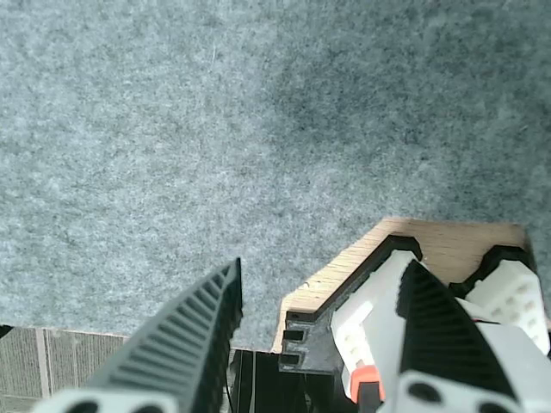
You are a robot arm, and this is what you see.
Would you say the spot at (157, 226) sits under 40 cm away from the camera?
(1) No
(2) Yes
2
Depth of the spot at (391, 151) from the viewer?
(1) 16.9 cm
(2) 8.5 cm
1
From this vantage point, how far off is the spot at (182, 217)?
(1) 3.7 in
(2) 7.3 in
2
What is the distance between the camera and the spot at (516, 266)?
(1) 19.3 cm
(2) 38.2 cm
1
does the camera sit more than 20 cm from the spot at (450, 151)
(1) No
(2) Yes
1
